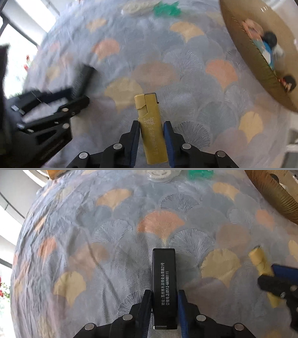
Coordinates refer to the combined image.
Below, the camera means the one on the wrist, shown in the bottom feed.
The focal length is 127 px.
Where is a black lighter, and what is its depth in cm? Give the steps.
Position in the image: (164, 280)
Opposite edges: (152, 288), (177, 288)
Apparent span = 177 - 152 = 25 px
Actual span ≈ 2.3 cm
Depth = focal length · actual span / apparent span = 127 · 2.3 / 25 = 11.7 cm
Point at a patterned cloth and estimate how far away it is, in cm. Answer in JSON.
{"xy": [115, 230], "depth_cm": 15.0}
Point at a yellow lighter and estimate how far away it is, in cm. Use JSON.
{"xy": [258, 260], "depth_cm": 11.9}
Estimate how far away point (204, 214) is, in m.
0.159
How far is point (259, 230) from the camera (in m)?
0.154
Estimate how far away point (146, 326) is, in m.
0.081
